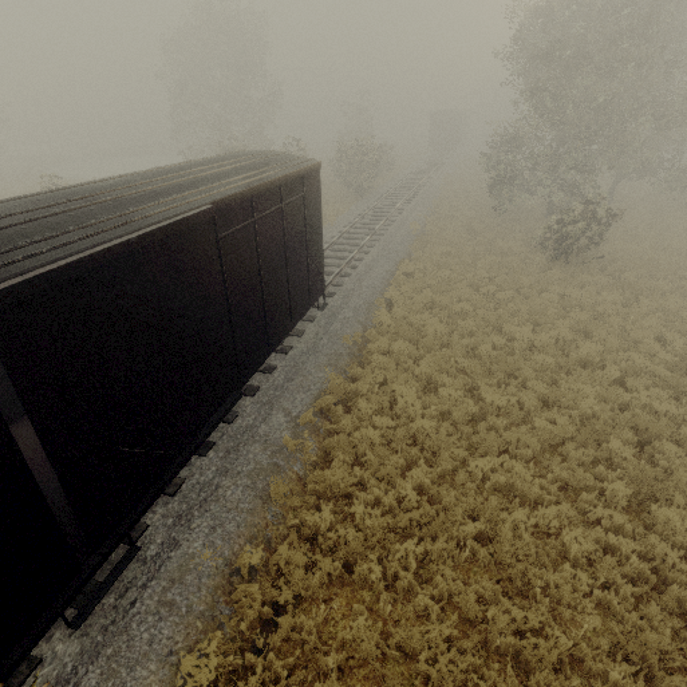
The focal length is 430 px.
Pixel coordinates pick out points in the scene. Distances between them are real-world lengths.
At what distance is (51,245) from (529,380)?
10.9 m

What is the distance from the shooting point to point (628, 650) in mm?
5808

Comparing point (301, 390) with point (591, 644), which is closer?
point (591, 644)

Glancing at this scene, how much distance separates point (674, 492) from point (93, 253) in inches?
414

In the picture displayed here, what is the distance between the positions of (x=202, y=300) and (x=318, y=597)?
5112 millimetres

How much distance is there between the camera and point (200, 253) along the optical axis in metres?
6.75

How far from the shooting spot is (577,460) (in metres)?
9.09

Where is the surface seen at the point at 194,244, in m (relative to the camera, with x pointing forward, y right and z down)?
(6.59, -2.29, -1.53)

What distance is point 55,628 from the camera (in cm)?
578

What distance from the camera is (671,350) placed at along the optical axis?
41.9ft

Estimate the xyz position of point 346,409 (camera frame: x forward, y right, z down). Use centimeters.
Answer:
(1076, 7, 165)

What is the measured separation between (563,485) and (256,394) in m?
7.00

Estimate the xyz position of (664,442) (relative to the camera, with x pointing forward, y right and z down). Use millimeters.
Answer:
(9153, 6865, 2115)

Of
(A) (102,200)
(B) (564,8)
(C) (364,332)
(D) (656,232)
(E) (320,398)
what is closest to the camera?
(A) (102,200)

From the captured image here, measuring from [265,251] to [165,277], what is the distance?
3216 mm

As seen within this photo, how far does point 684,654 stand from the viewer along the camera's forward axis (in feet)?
19.8

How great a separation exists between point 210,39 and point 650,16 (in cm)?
3251

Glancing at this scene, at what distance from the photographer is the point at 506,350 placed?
1303 centimetres

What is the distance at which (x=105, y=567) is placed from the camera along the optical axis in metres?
6.55

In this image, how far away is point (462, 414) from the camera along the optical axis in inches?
401

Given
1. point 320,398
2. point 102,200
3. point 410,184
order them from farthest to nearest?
point 410,184, point 320,398, point 102,200

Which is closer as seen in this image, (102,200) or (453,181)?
(102,200)

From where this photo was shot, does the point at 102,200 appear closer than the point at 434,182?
Yes
